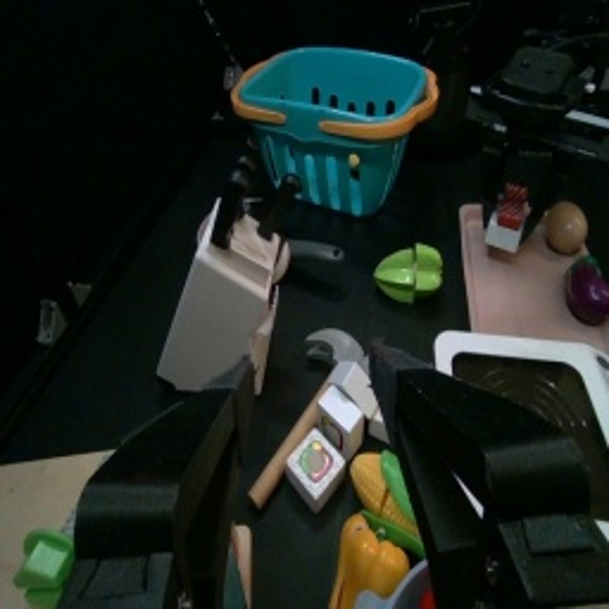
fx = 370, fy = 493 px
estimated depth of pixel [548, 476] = 0.06 m
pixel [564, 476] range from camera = 0.06 m
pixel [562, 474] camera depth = 0.06 m
